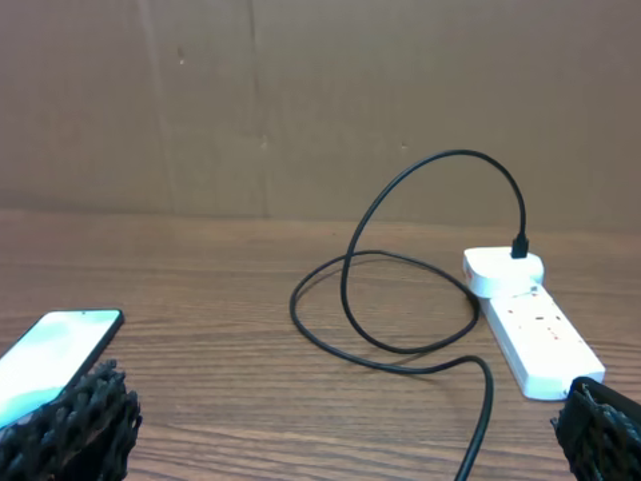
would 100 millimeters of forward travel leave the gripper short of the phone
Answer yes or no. Yes
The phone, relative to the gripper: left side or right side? Left
